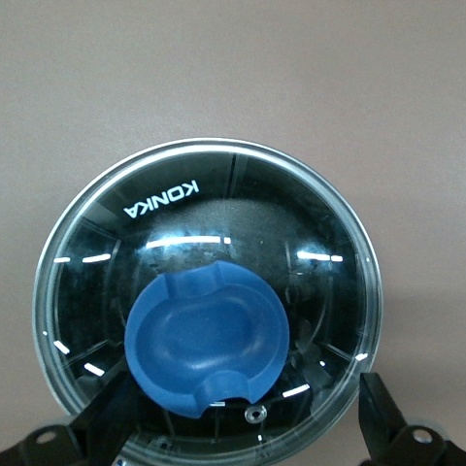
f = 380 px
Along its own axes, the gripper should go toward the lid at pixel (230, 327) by 0.7 cm to the left and 2.7 cm up.
